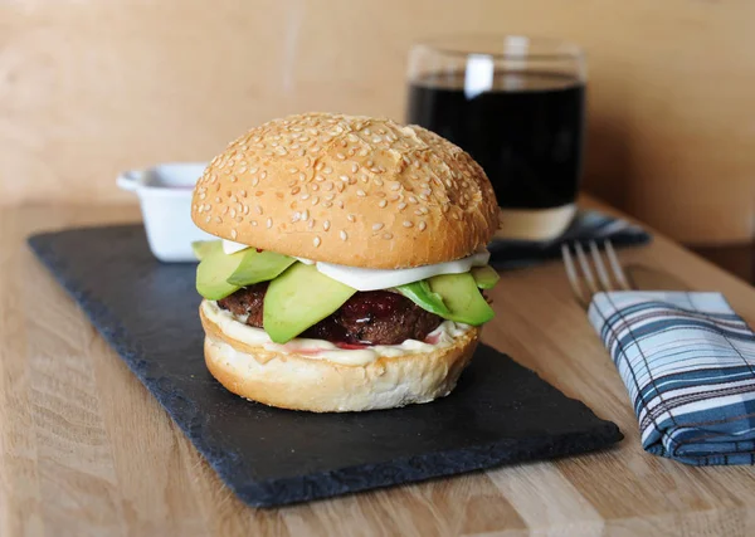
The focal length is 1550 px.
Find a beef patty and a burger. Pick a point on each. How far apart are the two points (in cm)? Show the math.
Beef patty: pixel (349, 317), depth ≈ 55.5 cm
Burger: pixel (342, 262), depth ≈ 53.4 cm
Gap in the image plane ≈ 2.0 cm
Depth gap = 55.5 - 53.4 = 2.1 cm
Distance = sqrt(gap in the image plane^2 + depth gap^2) = sqrt(2.0^2 + 2.1^2) = 2.9 cm
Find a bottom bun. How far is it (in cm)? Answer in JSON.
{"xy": [335, 377], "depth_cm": 54.0}
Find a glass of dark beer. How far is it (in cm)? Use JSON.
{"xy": [510, 121], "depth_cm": 73.4}
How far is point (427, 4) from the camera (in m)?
0.86
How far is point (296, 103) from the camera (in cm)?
85.0
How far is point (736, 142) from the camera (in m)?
0.94
